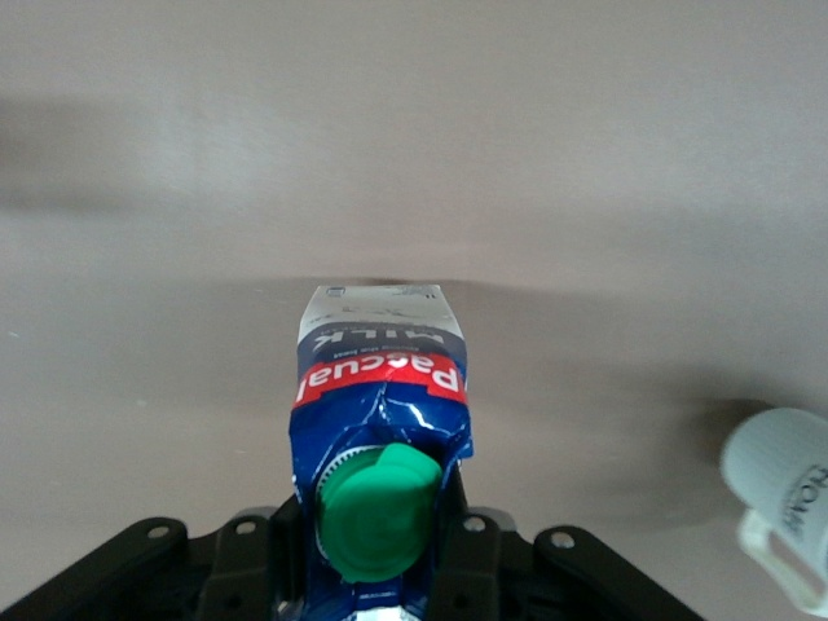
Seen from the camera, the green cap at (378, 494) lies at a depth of 12.5 cm.
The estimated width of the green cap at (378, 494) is 2.8 cm.
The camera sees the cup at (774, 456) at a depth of 31.3 cm.
